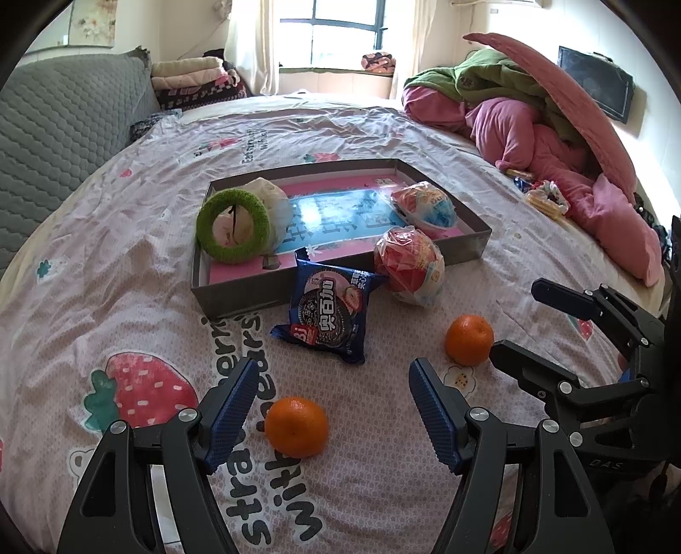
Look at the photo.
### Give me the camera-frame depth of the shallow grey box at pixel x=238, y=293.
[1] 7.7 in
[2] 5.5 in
[1] 7.7 in

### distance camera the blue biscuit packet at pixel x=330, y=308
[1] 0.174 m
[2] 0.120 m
[1] 0.174 m

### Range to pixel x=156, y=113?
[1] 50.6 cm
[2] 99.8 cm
[2] 99.8 cm

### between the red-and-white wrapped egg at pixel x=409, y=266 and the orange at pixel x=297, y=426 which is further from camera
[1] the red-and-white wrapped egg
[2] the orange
[1] the red-and-white wrapped egg

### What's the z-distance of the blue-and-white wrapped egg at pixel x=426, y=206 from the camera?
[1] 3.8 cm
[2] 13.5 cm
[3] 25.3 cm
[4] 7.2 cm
[3] 25.3 cm

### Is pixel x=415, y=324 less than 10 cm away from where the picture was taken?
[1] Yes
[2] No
[2] No

